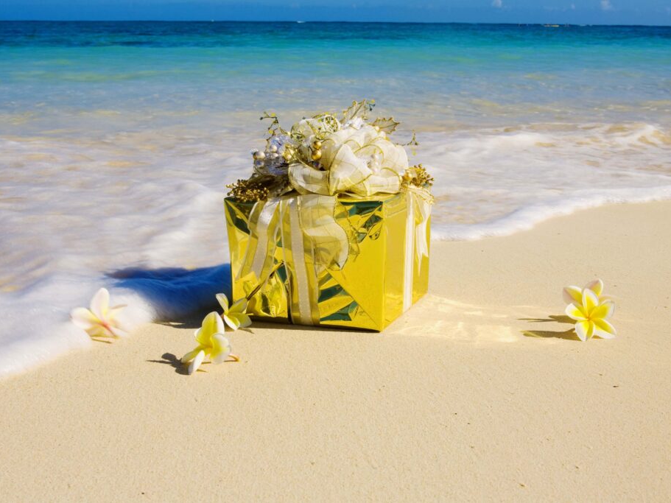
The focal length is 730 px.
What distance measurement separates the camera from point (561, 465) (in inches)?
58.6

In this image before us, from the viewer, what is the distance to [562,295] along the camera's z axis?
2.43 metres

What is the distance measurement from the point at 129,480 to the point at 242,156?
3.86 m

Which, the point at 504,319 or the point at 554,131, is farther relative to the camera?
the point at 554,131

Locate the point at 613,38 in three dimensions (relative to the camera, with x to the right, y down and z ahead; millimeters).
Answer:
(11400, -8740, 30014)

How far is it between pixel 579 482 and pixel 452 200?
8.67 feet

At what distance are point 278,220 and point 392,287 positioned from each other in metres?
0.39

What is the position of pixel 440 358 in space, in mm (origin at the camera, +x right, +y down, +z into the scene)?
(287, 291, 1986)

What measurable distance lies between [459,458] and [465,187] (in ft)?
9.62

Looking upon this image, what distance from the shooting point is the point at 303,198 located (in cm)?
198

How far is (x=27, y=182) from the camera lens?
161 inches

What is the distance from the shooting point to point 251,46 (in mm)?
18822

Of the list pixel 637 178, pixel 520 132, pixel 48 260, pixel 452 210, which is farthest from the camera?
pixel 520 132

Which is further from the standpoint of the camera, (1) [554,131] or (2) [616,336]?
(1) [554,131]

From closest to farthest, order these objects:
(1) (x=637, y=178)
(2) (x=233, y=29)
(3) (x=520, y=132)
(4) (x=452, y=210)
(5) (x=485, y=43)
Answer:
(4) (x=452, y=210), (1) (x=637, y=178), (3) (x=520, y=132), (5) (x=485, y=43), (2) (x=233, y=29)

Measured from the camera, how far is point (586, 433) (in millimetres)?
1608

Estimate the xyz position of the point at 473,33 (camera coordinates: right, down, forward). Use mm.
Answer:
(6201, -9817, 32849)

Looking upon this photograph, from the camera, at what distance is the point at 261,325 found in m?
2.18

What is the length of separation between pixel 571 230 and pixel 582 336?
135cm

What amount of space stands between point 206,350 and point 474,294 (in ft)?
3.33

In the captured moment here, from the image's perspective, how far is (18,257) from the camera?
2831mm

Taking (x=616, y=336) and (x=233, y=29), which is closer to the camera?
(x=616, y=336)

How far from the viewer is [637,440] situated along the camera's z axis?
5.19 ft
